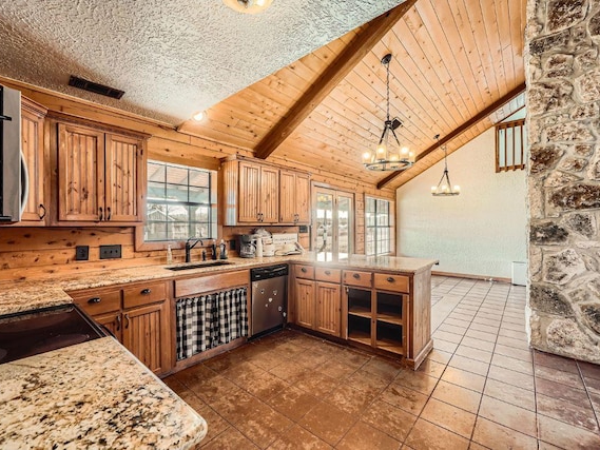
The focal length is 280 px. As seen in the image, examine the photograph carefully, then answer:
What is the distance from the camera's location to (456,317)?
4.09 metres

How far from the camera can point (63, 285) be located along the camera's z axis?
1.94 meters

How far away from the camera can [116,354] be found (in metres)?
0.96

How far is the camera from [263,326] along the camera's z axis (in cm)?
321

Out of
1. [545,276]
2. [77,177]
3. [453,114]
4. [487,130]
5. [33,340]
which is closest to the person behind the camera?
[33,340]

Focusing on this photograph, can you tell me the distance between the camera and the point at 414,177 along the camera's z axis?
25.7 ft

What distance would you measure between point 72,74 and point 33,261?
1.50m

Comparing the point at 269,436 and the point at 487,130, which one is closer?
the point at 269,436

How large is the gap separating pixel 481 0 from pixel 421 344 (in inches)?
146

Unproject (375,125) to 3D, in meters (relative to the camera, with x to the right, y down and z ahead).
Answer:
(1.24, -1.64, 4.76)

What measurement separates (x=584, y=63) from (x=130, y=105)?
4.33m

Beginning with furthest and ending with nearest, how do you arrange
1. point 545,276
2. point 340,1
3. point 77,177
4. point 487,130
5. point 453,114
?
point 487,130, point 453,114, point 545,276, point 77,177, point 340,1

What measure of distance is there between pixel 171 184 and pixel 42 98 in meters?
1.29

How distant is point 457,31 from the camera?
3.53 metres

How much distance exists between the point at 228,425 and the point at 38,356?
1.36m

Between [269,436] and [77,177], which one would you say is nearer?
[269,436]

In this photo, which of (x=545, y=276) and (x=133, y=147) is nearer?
(x=133, y=147)

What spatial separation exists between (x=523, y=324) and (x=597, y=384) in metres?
1.47

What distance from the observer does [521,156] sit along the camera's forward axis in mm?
6388

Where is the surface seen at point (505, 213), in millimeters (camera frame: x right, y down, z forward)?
(4610, -261, 6619)

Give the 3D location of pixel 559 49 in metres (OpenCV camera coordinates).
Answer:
(2.57, -1.75, 2.95)

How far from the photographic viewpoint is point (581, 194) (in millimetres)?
2823

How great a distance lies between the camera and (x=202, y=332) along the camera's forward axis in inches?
105
